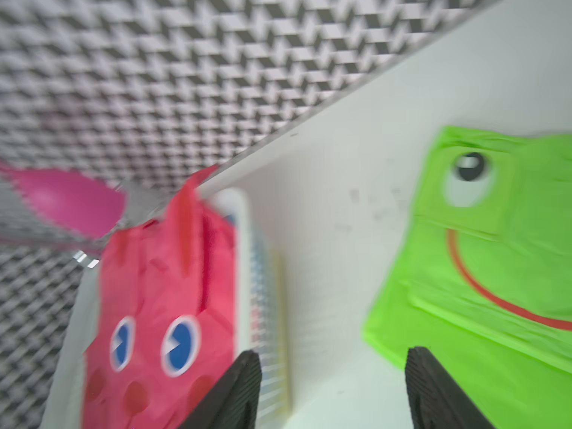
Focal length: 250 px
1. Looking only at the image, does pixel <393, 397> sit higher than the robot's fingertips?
No.
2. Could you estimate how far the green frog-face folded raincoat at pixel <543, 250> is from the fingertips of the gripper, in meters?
The gap is 0.204m.
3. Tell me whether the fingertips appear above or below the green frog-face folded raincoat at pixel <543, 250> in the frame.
In the frame, the fingertips are below the green frog-face folded raincoat at pixel <543, 250>.
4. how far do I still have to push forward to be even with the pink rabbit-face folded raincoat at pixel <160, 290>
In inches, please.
I'd say 5.9in.
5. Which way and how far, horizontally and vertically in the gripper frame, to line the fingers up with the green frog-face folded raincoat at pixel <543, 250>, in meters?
It's 0.176m to the right and 0.025m down.
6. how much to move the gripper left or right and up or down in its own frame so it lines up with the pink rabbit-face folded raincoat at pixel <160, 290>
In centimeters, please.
You'd move 16.7cm to the left and 11.2cm down.
